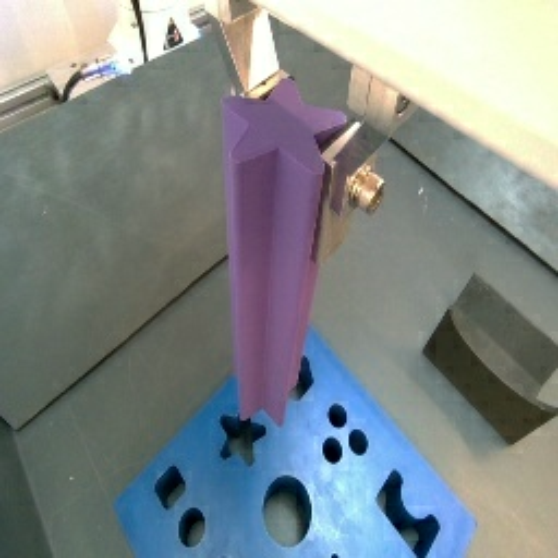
- Range to the spot at pixel (428,258) (mm)?
- Approximately 501 millimeters.
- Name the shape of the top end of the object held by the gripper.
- A five-pointed star
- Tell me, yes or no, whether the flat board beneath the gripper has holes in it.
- Yes, the board has several holes in it.
- Give me the depth of the spot at pixel (229,441). In mm, please.
- Approximately 364 millimeters.
- How much farther than the spot at pixel (86,273) is the spot at pixel (216,59) from the camera (mm)?
- Approximately 63 millimeters.
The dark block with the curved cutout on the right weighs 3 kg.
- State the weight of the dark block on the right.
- 3 kg
- Tell me if the spot at (349,513) is farther away than the spot at pixel (77,345). True or false?
- False.
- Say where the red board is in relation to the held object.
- Below it, but the board is blue.
